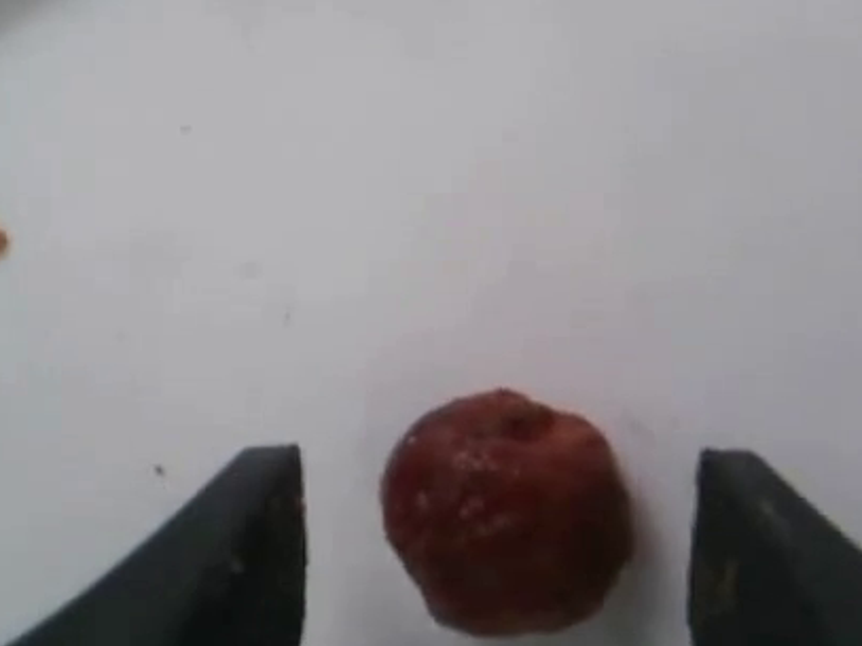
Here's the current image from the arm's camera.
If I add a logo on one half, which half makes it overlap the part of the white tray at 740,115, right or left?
right
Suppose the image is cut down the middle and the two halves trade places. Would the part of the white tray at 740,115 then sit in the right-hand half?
no
